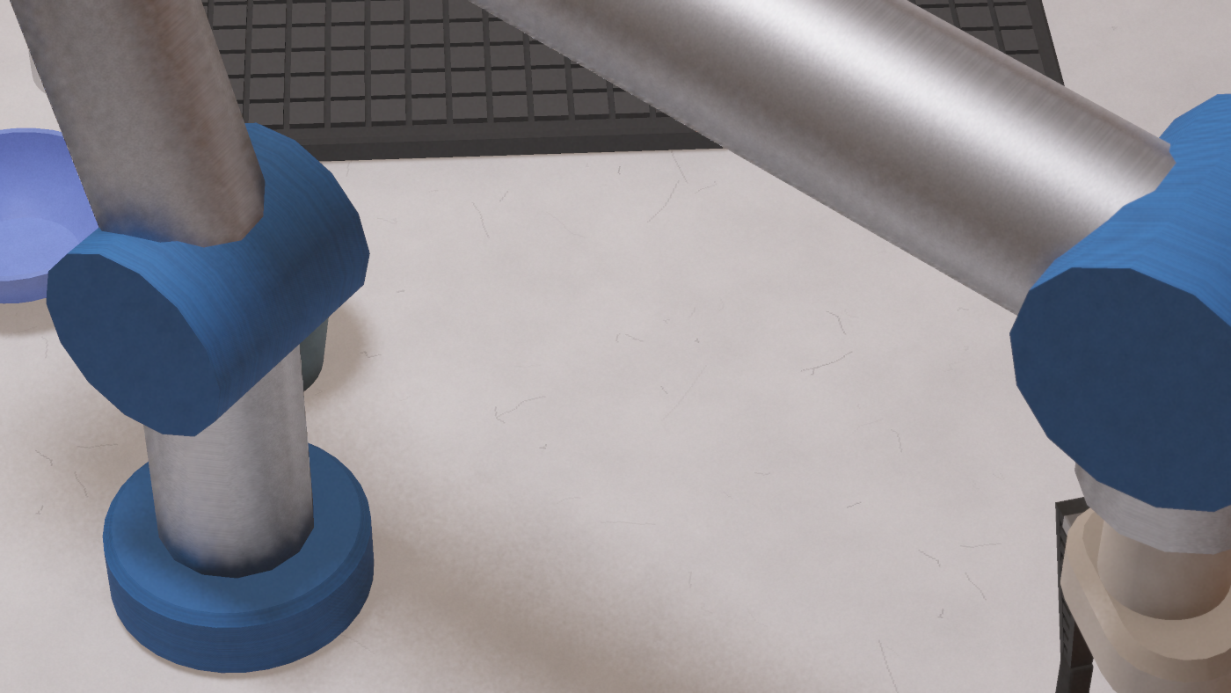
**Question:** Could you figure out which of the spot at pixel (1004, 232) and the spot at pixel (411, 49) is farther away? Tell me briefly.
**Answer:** It would be the spot at pixel (411, 49).

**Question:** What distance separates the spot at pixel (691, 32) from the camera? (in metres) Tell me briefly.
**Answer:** It's roughly 0.86 metres from the lens.

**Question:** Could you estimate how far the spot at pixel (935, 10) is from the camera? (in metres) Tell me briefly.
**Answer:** Looks like 1.48 metres.

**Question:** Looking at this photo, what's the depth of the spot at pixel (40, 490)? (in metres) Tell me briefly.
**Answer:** The camera is 1.27 metres from the spot at pixel (40, 490).

